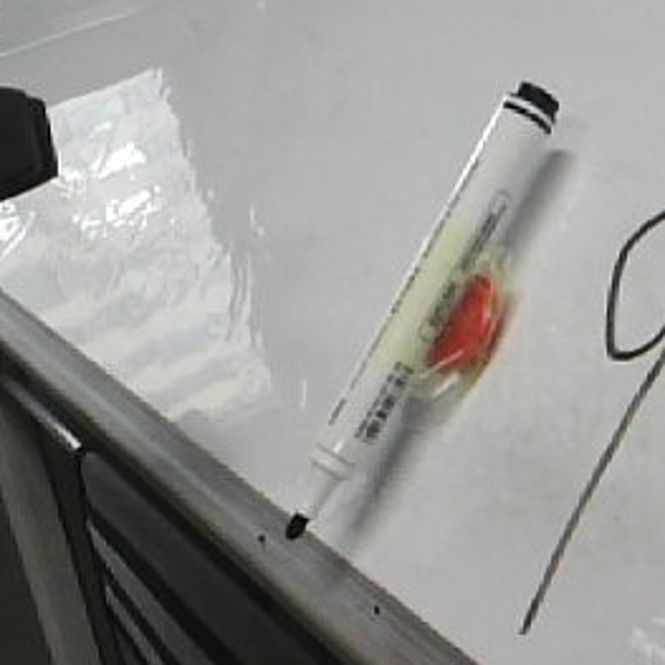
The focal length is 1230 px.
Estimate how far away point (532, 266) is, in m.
0.340
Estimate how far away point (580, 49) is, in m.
0.354
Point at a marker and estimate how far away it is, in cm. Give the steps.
Pixel: (471, 228)
Opposite edges: (326, 502), (546, 92)
Size in the image = sqrt((546 - 326)**2 + (502 - 92)**2) = 465 px
True size ~ 12.3 cm
Distance from the camera = focal length * true size / size in the image = 1230 * 12.3 / 465 = 32.5 cm
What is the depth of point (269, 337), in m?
0.424
